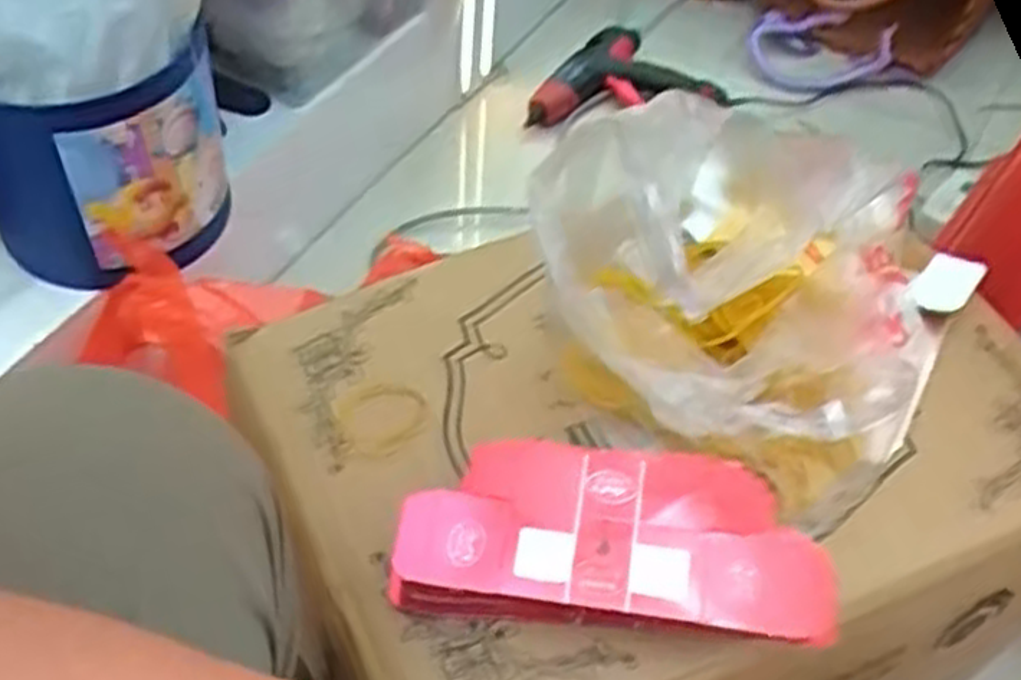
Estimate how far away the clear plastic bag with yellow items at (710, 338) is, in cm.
48.4
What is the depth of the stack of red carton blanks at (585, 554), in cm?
48.9
